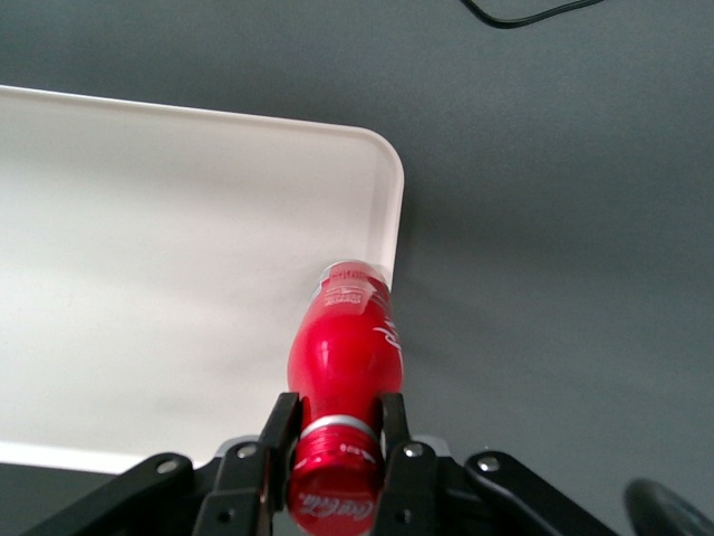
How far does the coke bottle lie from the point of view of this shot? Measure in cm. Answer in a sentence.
I'd estimate 15.6 cm.
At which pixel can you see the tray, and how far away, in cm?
(134, 278), 30.7 cm
